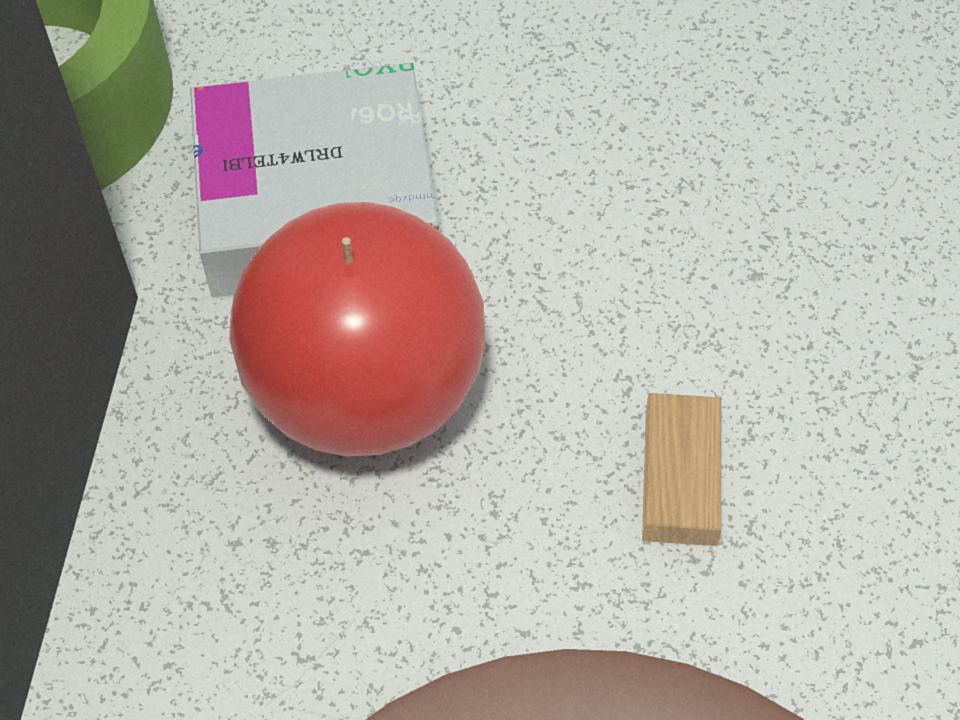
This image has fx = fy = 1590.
Distance from the block at [682, 469] to the box at [302, 156]?
Answer: 171 millimetres.
I'm checking: the block at [682, 469] further than 300 millimetres from the camera?
Answer: Yes.
what depth is the box at [302, 156] at
Answer: 551 millimetres.
Which one is closer to the lens, the surface at [451, 253] or the surface at [892, 55], in this image?
Answer: The surface at [451, 253].
What depth does the camera see the surface at [265, 403] at?
Answer: 483 millimetres.
